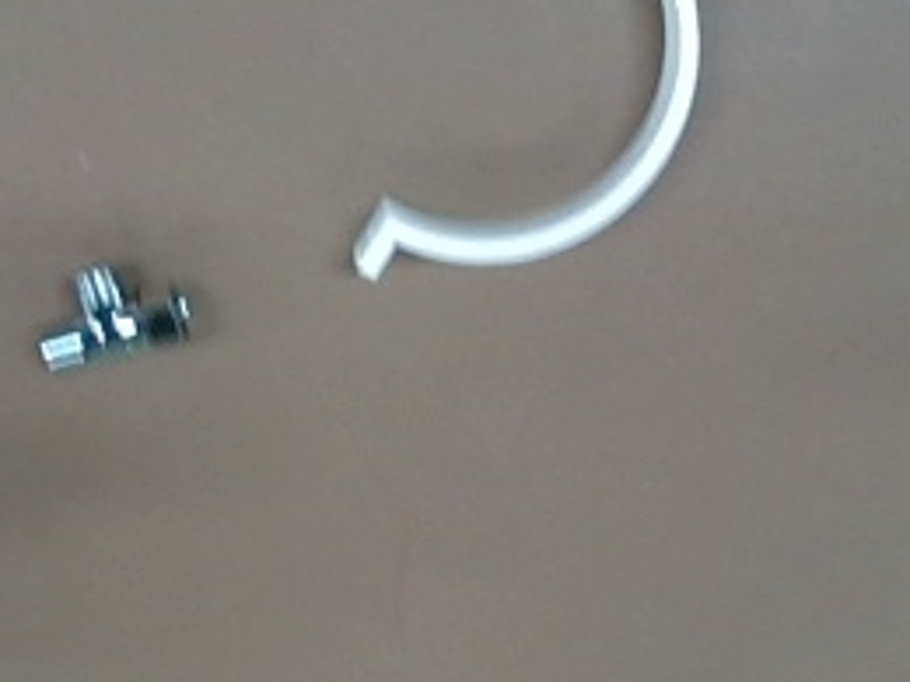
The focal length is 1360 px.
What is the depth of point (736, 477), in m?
0.576
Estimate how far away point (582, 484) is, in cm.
57.6
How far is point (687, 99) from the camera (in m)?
0.523
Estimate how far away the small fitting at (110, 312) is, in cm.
53.2
